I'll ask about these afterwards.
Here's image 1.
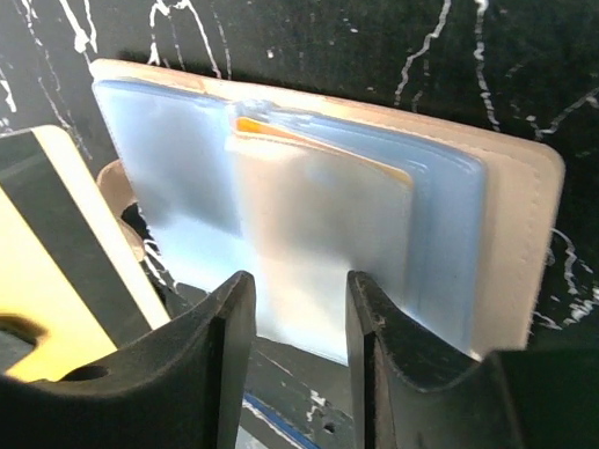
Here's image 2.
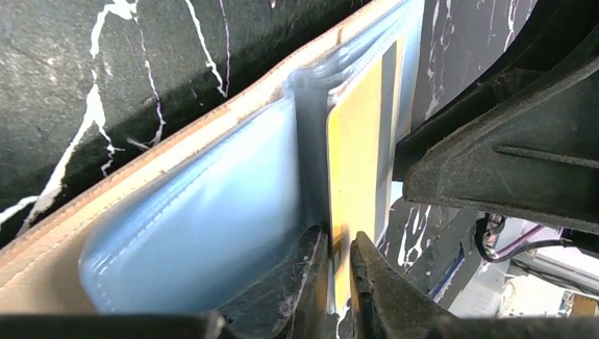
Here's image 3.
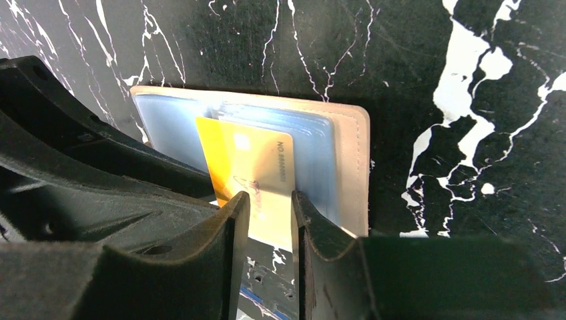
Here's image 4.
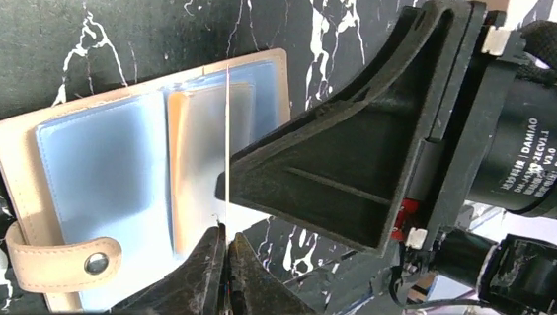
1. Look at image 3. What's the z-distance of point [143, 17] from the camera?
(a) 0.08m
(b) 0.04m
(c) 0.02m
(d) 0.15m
d
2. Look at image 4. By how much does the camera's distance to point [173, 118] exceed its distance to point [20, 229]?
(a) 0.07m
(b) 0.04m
b
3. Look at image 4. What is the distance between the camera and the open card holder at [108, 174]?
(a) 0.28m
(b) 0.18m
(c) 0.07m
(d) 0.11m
b
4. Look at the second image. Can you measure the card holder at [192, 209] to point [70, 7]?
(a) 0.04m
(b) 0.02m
a
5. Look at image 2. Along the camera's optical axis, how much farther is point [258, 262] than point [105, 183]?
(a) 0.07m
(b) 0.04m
b
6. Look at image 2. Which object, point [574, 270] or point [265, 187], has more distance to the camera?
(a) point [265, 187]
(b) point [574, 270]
b
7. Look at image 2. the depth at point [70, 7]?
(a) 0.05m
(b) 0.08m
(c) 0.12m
b
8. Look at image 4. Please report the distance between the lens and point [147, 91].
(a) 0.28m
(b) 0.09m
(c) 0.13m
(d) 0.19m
d
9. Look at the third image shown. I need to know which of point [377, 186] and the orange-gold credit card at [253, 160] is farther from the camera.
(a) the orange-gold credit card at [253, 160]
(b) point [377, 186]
a
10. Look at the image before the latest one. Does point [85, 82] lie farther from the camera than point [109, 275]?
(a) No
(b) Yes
b
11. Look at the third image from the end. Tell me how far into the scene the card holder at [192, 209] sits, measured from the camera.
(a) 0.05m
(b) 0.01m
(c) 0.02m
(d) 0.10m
d
